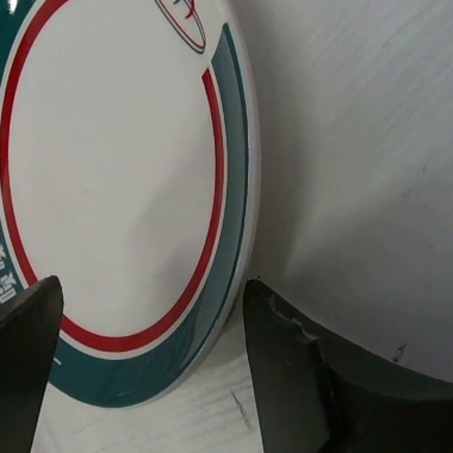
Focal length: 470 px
Would a gripper entering from the left border of the photo reach the plate near (112,132) sooner than one entering from the right border? Yes
Looking at a transparency of this image from the side where it reads correctly, is the plate near (112,132) to the right or left? Left
